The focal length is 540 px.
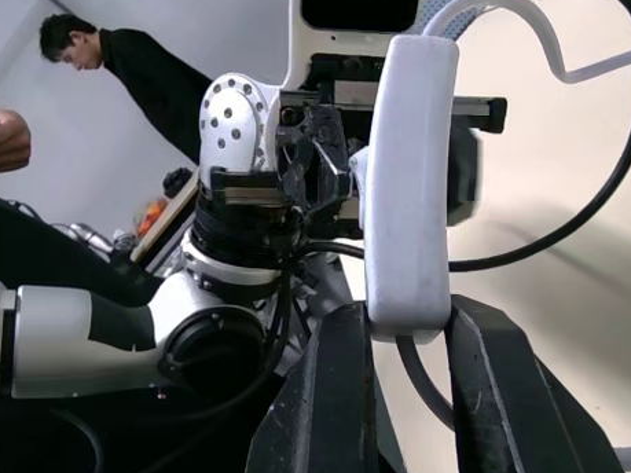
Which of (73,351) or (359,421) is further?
(73,351)

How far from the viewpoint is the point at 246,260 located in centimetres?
33.6

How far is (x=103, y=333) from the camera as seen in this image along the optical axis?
1.096 feet

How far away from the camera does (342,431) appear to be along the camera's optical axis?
2.44 inches

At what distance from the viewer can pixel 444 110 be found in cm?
9.8

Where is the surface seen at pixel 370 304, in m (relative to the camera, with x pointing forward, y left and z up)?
(0.088, -0.009, -0.011)

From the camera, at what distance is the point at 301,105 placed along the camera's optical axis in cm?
19.2

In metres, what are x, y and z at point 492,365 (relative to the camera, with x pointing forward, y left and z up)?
(0.069, -0.023, -0.017)

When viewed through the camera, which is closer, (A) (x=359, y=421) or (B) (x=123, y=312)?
(A) (x=359, y=421)

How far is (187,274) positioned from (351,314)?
0.283 m

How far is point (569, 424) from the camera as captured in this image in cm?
6.2

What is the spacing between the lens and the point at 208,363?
1.127 ft

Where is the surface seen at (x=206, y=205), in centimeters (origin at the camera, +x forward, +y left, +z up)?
(32.4, 6.3, 1.8)

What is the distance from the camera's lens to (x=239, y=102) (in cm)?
30.8

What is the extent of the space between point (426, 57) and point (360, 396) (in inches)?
2.55

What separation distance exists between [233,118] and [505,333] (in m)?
0.257

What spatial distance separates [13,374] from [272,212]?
17.5 centimetres

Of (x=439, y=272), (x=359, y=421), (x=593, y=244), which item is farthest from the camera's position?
(x=593, y=244)

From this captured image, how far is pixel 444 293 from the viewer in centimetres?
8.8

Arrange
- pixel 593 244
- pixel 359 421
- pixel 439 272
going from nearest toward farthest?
pixel 359 421 < pixel 439 272 < pixel 593 244

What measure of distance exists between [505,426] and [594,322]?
0.220m

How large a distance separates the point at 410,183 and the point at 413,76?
0.070 feet

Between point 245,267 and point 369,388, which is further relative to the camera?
point 245,267
